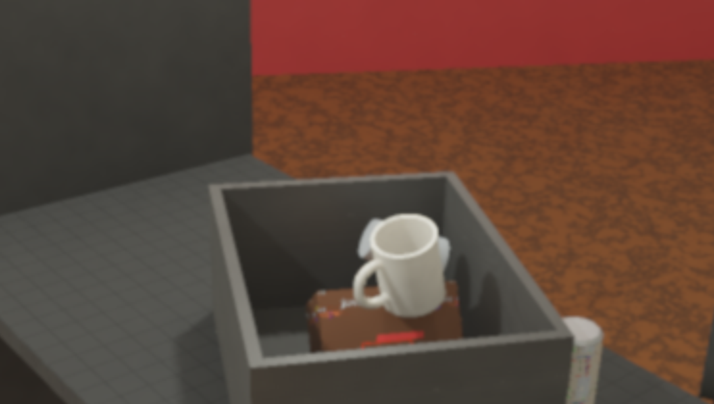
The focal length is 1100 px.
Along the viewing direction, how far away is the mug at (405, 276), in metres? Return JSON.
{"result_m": 1.12}

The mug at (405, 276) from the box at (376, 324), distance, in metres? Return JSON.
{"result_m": 0.09}

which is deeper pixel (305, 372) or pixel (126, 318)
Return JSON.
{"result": "pixel (126, 318)"}

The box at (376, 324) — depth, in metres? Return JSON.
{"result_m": 1.19}

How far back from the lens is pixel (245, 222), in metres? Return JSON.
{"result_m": 1.32}

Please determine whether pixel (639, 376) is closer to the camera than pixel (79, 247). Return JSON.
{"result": true}

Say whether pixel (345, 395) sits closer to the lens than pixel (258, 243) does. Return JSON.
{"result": true}

